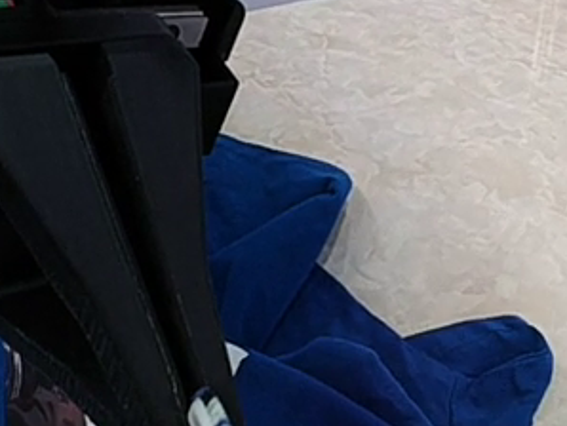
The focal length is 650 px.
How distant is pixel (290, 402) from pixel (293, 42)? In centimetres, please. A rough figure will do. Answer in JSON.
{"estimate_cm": 43}
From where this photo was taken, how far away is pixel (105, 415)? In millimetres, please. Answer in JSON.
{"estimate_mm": 107}
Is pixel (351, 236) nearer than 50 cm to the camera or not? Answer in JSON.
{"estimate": true}
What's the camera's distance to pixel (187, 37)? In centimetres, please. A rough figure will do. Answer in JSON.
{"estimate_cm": 14}
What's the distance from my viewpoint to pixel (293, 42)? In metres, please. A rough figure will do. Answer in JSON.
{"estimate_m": 0.57}
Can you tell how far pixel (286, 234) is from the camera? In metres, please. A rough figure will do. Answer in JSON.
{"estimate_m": 0.34}
